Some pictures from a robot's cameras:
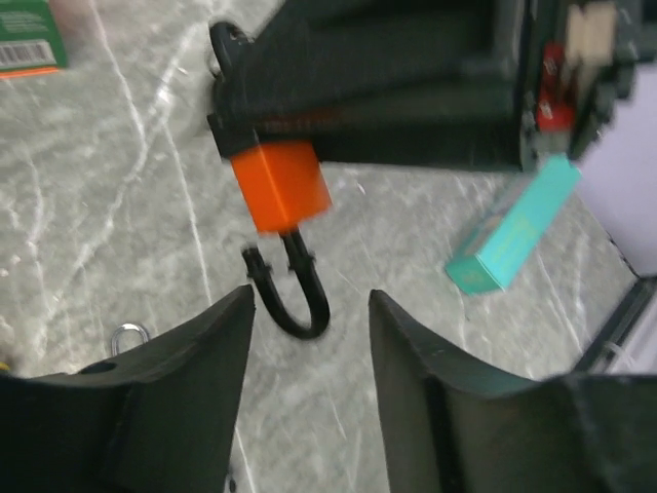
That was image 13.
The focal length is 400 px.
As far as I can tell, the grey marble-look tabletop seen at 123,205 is thirty centimetres from the camera.
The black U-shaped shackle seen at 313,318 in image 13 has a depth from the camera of fourteen centimetres.
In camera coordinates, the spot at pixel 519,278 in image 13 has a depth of forty-two centimetres.
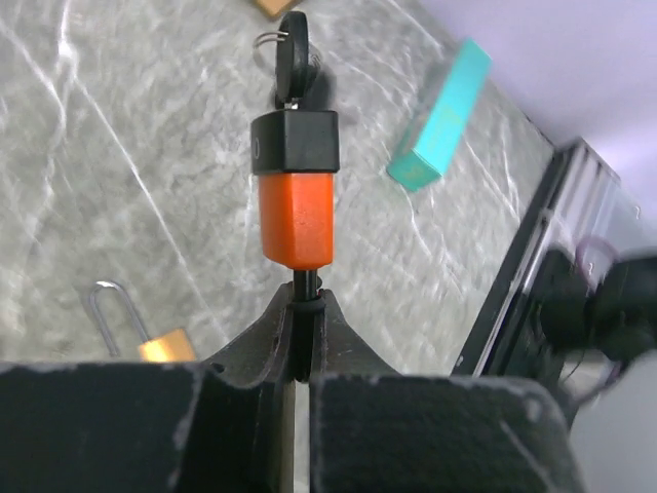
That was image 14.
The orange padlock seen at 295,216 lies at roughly ten centimetres from the camera.
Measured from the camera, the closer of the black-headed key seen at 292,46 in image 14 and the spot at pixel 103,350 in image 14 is the black-headed key seen at 292,46 in image 14.
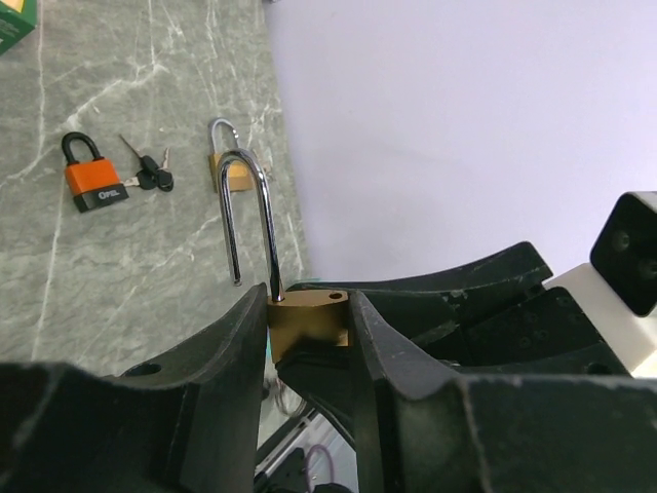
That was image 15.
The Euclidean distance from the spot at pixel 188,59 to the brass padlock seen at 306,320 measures fifty-one centimetres.
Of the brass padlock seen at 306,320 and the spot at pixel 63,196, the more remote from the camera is the spot at pixel 63,196.
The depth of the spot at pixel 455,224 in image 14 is forty-four centimetres.
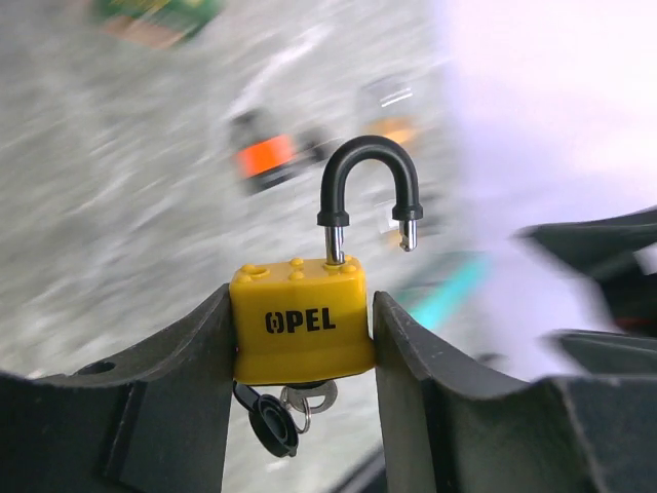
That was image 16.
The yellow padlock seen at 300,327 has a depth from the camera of twelve centimetres.
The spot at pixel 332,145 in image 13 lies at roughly fifteen centimetres from the camera.
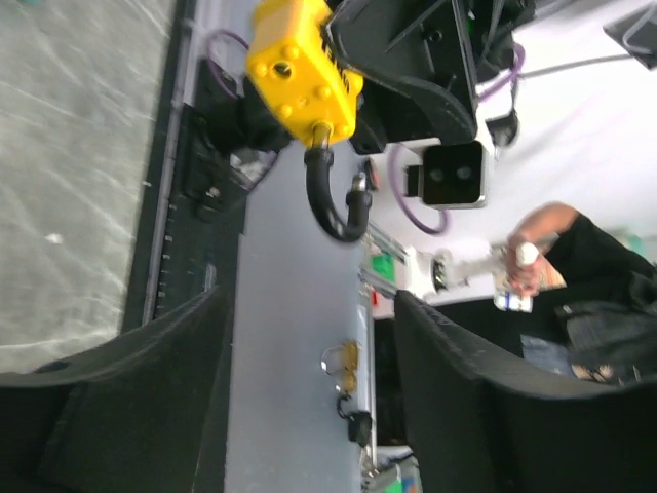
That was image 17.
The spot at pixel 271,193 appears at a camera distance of sixty-two centimetres.
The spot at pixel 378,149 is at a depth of twenty-five centimetres.
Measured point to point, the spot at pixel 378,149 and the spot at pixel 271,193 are thirty-nine centimetres apart.
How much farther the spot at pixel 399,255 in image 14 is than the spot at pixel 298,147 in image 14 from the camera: twenty-nine centimetres.
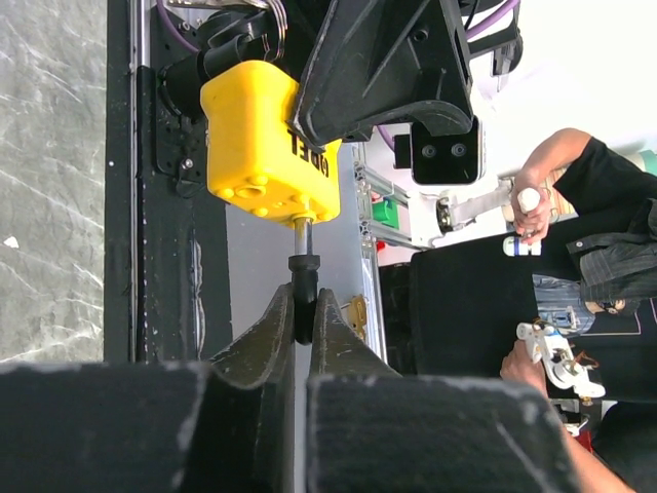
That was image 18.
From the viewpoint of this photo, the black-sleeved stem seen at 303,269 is thirteen centimetres away.
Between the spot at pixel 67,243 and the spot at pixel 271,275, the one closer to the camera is the spot at pixel 67,243.
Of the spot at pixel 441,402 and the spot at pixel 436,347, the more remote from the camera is the spot at pixel 436,347.
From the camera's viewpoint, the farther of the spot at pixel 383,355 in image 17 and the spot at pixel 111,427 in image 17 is the spot at pixel 383,355 in image 17.
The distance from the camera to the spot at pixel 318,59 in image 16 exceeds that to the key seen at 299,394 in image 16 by thirty-two centimetres.
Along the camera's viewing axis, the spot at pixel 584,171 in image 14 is fifty-six centimetres out.
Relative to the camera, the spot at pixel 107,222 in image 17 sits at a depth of thirty-eight centimetres.
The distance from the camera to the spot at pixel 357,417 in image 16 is fifty centimetres.
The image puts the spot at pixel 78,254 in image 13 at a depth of twenty-eight centimetres.
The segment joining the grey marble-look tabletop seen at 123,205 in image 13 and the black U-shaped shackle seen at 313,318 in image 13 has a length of twenty-two centimetres.
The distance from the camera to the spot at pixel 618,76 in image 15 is fifty-one centimetres.
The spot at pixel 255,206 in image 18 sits thirteen centimetres from the camera.
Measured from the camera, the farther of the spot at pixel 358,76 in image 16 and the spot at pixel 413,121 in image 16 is the spot at pixel 413,121 in image 16.
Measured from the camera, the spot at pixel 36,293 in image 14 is twenty-seven centimetres away.
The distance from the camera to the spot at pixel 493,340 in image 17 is eighty-eight centimetres.
